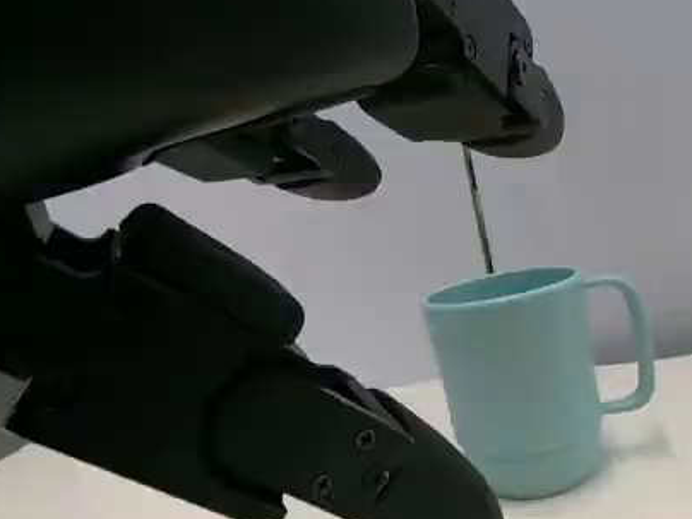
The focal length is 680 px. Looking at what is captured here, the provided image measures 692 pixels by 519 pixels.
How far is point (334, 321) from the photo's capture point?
21.94 inches

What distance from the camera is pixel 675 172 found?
0.437 meters

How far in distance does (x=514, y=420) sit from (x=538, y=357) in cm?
3.1

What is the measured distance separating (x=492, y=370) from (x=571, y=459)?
0.060 metres

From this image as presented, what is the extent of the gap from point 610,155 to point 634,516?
0.262m

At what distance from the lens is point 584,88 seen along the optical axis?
1.465 ft

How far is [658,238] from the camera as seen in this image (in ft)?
1.478

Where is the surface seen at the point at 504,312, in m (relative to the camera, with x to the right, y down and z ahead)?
(0.066, 0.022, 0.277)

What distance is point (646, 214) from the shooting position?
0.450 m

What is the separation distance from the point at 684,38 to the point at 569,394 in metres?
0.272

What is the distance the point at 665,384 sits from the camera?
0.402 meters

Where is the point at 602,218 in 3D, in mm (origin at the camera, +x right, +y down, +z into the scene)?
(181, -29, 461)

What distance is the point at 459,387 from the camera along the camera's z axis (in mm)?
299

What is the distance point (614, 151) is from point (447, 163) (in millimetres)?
118

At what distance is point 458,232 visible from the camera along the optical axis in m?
0.501

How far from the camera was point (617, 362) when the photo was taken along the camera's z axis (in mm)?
481

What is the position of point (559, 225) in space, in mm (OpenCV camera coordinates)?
(153, -25, 472)
